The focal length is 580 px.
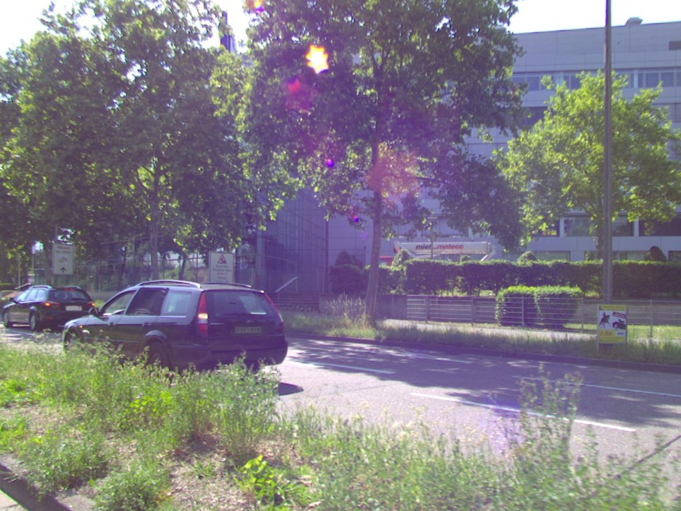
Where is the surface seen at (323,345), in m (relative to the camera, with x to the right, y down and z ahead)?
(-0.24, 1.25, 8.23)

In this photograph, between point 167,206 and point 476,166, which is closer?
point 476,166

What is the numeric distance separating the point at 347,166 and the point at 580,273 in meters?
14.0

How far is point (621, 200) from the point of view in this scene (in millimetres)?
36927

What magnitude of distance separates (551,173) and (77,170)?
91.0 feet

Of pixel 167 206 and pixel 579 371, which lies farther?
pixel 167 206

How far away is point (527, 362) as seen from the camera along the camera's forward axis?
495 inches

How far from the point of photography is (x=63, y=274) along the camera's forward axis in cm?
3726

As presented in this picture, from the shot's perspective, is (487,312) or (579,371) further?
(487,312)

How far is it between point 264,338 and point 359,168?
53.0ft

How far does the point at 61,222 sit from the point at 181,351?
2764 centimetres

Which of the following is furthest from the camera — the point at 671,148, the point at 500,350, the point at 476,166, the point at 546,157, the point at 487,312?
the point at 546,157

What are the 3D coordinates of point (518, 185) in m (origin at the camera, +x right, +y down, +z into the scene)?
(5.63, -2.16, 17.94)

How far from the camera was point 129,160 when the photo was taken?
992 inches

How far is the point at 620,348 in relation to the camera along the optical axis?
1270 cm

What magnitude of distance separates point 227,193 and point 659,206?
2709cm

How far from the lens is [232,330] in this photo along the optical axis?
727 centimetres

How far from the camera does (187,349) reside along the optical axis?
25.6 feet

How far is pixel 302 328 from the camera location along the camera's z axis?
7888 mm

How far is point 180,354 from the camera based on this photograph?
799 cm

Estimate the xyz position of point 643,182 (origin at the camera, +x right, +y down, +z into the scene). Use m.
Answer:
(18.26, -4.23, 33.62)

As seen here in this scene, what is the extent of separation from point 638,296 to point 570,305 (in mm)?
7109

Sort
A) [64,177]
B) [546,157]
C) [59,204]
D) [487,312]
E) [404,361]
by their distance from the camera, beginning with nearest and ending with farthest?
1. [404,361]
2. [64,177]
3. [487,312]
4. [59,204]
5. [546,157]
